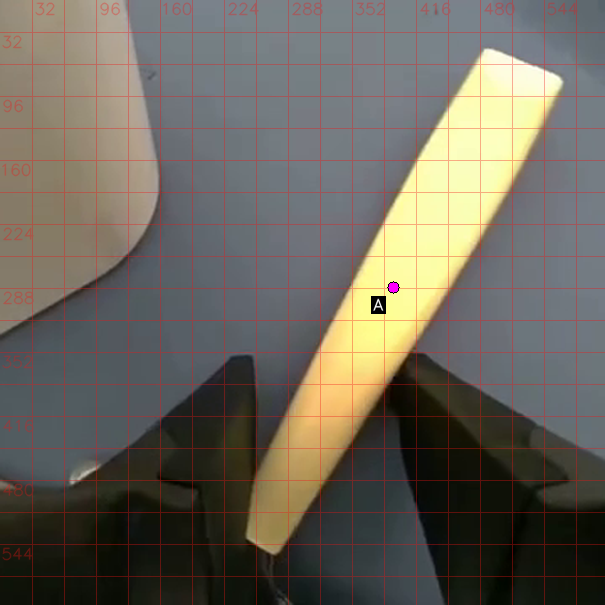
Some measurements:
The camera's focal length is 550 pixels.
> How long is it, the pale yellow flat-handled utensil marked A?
9.6 cm.
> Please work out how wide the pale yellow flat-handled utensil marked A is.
1.5 cm.
